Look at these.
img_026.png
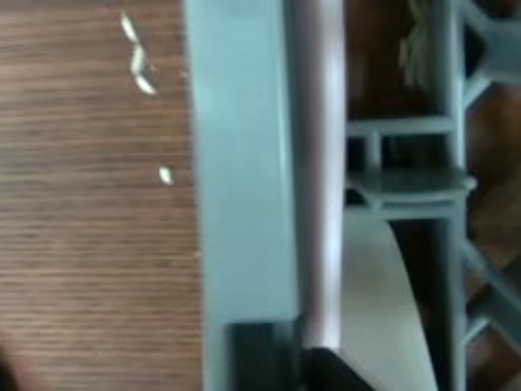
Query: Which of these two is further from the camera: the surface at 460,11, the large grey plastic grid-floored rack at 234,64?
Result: surface at 460,11
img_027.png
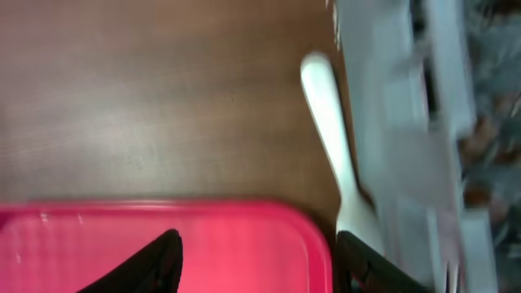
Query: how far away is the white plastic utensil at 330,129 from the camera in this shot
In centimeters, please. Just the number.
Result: 19.4
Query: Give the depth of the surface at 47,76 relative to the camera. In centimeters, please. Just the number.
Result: 22.4
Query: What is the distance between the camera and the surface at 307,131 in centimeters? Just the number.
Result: 19.9
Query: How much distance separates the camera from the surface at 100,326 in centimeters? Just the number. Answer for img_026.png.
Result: 18.0
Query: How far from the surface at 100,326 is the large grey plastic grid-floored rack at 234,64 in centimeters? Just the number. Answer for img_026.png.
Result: 12.2
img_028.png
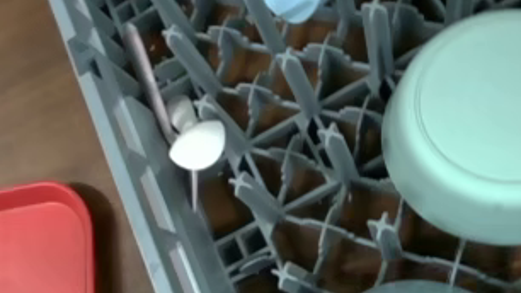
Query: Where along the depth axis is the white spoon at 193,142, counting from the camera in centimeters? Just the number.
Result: 28.6
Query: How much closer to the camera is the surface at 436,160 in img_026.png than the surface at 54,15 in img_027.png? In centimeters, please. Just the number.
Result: 5.2
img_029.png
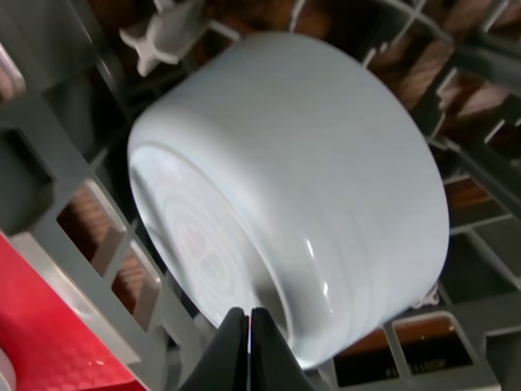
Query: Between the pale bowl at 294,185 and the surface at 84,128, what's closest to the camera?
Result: pale bowl at 294,185
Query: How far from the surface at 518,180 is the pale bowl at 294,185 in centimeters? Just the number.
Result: 11.7
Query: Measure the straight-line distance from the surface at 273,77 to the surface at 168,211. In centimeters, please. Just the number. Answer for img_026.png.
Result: 10.2
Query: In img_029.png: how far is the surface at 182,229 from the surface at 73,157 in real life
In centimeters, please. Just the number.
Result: 4.8
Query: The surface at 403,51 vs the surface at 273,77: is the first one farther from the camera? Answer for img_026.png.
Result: Yes
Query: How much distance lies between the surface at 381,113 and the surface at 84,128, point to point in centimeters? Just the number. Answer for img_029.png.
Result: 11.1
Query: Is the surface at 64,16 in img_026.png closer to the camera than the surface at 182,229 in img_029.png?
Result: No
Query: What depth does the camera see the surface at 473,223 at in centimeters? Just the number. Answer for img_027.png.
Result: 10.4
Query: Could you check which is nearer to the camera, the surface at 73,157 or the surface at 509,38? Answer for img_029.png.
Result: surface at 73,157
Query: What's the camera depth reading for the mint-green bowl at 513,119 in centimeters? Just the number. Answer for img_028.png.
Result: 25.6
